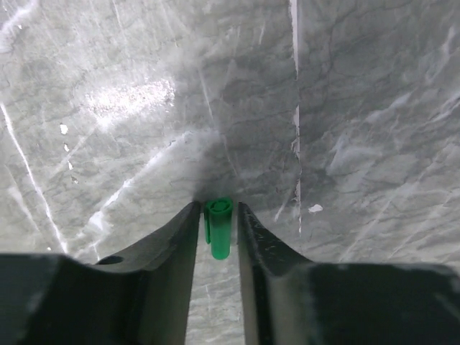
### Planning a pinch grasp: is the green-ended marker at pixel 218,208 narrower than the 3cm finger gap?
yes

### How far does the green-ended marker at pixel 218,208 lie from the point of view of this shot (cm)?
14.4cm

